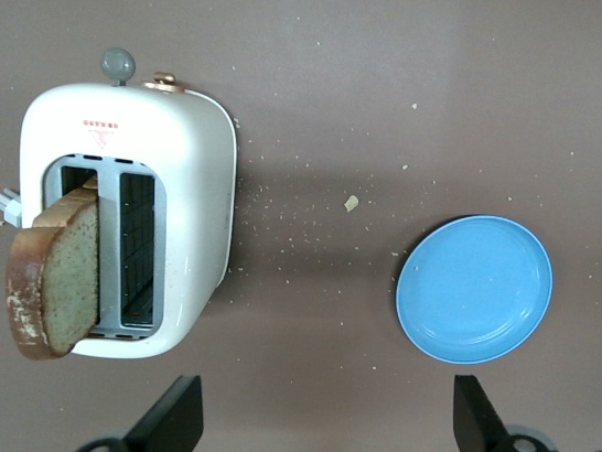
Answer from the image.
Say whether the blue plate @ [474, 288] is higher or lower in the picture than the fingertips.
higher
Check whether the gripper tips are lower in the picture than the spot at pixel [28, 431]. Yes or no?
no
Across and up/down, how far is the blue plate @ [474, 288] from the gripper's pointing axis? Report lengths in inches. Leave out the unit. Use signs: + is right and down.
[6.3, 2.1]
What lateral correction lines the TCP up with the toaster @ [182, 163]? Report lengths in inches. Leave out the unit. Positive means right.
-4.8
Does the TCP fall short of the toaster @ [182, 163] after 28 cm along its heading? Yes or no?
no
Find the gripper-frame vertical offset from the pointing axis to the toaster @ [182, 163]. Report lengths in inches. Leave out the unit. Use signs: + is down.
-3.7
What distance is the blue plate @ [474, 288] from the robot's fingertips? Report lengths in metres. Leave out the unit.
0.411
